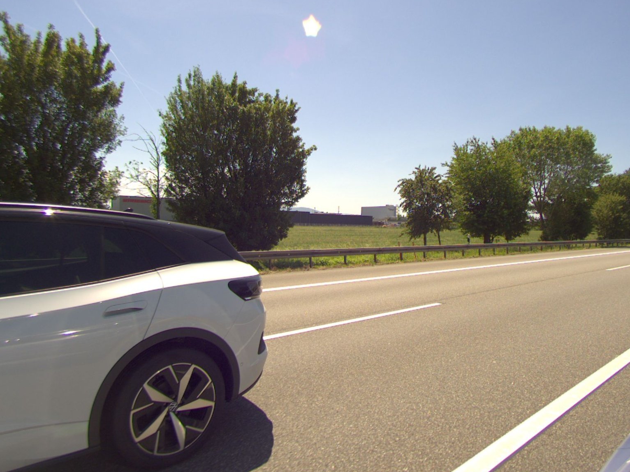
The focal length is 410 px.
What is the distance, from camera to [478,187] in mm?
36419

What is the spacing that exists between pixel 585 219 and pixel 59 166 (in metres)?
52.9

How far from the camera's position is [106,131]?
15.5m

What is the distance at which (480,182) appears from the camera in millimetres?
36050

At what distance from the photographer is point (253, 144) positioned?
19.0 metres

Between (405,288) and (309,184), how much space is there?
521 inches

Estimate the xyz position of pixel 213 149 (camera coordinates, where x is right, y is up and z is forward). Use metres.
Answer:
(-4.71, 3.86, 18.87)

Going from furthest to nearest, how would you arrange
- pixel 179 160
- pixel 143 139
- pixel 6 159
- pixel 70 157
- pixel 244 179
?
pixel 179 160 > pixel 244 179 > pixel 143 139 > pixel 70 157 > pixel 6 159

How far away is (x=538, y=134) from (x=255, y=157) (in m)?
39.5

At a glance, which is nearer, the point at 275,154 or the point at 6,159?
the point at 6,159

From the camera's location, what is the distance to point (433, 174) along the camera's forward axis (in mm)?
33907

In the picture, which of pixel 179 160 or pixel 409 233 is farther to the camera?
pixel 409 233

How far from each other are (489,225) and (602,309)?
2958 centimetres

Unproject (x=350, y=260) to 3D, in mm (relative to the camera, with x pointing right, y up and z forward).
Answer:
(1824, -1174, 20676)

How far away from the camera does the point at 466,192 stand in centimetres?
3845

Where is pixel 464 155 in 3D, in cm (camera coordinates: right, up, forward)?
(1348, 699, 3654)

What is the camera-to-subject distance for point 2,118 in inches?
547

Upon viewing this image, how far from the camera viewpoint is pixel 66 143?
14.3 m

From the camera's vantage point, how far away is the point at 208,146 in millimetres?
18421

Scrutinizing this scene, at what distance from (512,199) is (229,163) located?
27885mm

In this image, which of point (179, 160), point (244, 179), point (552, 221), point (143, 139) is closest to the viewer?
point (143, 139)

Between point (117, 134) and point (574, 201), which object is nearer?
point (117, 134)

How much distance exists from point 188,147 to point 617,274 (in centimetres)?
1762
